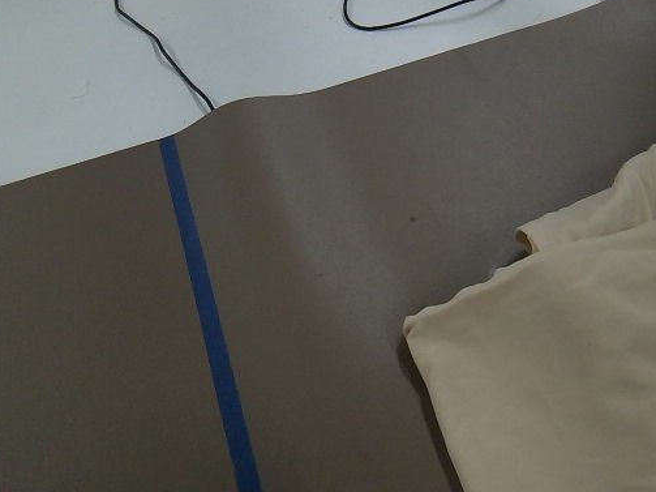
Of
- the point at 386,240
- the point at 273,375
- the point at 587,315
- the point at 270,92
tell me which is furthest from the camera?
the point at 270,92

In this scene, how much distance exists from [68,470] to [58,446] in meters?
0.013

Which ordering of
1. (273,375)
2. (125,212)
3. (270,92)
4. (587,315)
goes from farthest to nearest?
(270,92)
(125,212)
(273,375)
(587,315)

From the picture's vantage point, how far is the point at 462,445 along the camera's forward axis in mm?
264

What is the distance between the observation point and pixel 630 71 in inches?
14.75

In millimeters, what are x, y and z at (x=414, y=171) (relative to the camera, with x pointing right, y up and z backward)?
(50, 43, -350)

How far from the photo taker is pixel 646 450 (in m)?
0.254

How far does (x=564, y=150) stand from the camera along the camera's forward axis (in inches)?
13.69

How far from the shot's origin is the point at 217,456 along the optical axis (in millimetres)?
274

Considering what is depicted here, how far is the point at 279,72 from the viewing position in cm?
56.7

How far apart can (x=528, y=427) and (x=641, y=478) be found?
0.049 m

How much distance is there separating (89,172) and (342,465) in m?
0.237

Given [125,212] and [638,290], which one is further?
[125,212]

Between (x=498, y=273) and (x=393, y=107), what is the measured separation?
14.1 cm

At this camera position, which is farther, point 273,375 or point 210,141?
point 210,141

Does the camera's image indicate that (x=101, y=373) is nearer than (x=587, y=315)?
No

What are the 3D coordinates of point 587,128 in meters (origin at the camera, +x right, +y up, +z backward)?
(0.152, 0.069, -0.354)

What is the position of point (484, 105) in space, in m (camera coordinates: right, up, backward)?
(0.096, 0.086, -0.372)

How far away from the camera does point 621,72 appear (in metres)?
0.375

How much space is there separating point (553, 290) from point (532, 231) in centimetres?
3.2

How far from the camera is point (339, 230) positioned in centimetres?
33.4

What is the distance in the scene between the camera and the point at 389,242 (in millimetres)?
326

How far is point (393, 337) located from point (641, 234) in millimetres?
130
